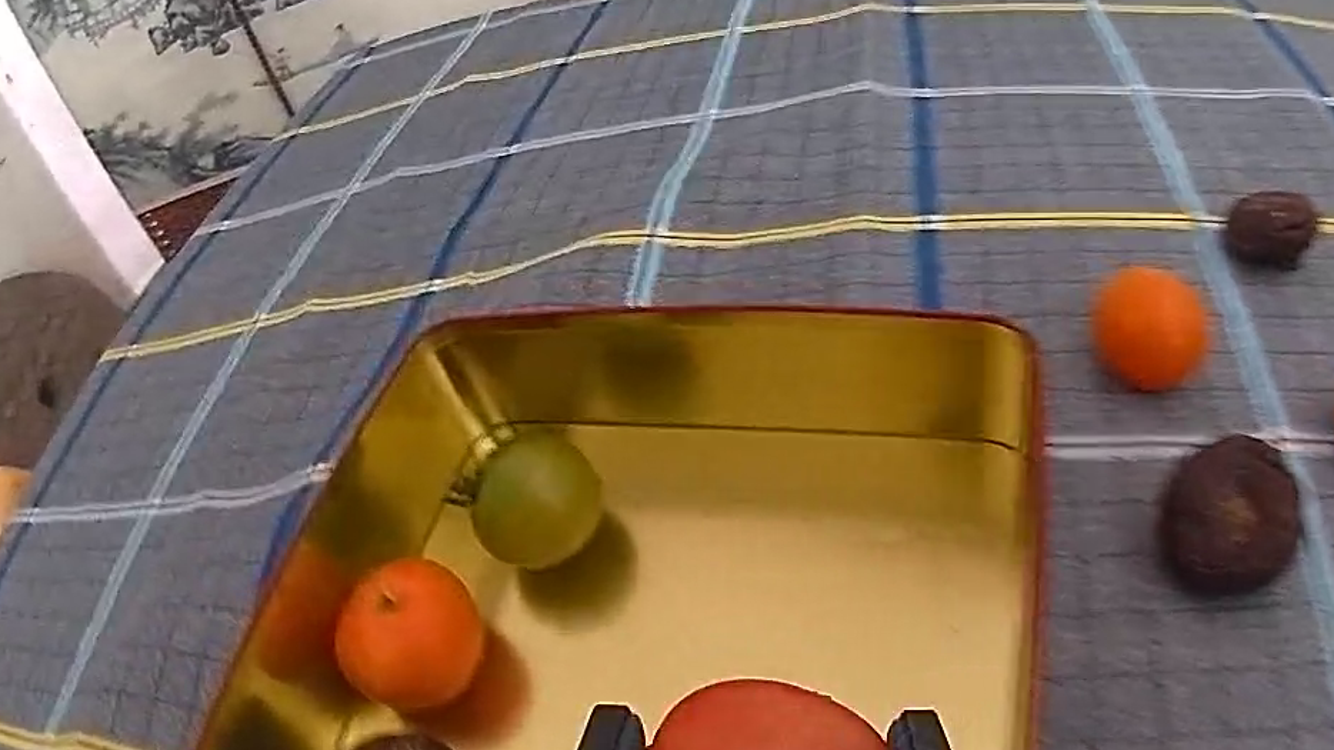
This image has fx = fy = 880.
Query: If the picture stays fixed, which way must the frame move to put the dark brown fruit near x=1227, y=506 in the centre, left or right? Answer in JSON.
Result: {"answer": "right"}
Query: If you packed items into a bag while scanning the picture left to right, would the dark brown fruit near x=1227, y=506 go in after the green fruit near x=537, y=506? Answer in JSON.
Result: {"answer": "yes"}
